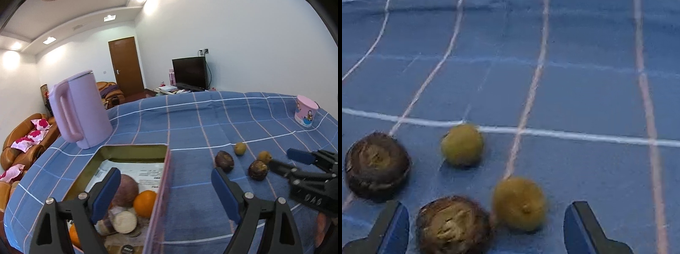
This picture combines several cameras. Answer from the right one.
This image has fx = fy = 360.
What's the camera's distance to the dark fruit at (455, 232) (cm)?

15.5

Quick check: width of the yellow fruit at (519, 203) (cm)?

2.8

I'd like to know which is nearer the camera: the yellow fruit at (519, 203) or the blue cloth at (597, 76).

yellow fruit

